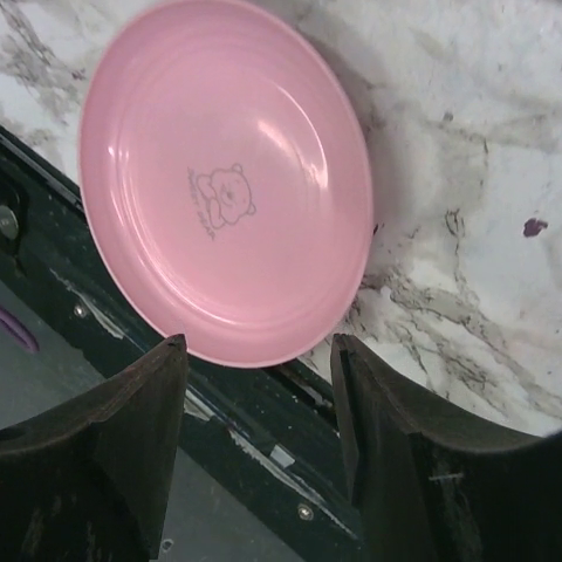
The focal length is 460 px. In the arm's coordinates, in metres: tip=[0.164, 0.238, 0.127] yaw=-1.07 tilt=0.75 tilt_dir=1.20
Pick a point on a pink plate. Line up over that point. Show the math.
Pink plate: pixel (227, 187)
Going straight down, the gripper lands at: (366, 270)
Error right in the picture ≈ -0.095 m
Error up in the picture ≈ 0.035 m
Picture right, in the arm's axes = (cos(yaw), sin(yaw)) = (cos(-1.07), sin(-1.07)) = (0.480, -0.877)
Picture up, in the arm's axes = (-sin(yaw), cos(yaw)) = (0.877, 0.480)
Move = error right × picture right + error up × picture up = -0.095 × (0.480, -0.877) + 0.035 × (0.877, 0.480) = (-0.015, 0.100) m
Target = tip + move = (0.164, 0.238) + (-0.015, 0.100) = (0.149, 0.338) m
Distance to move = √((-0.015)² + 0.100²) = 0.101 m
Lined up to begin with (within 0.02 m)? 0.101 ≥ 0.02, so no
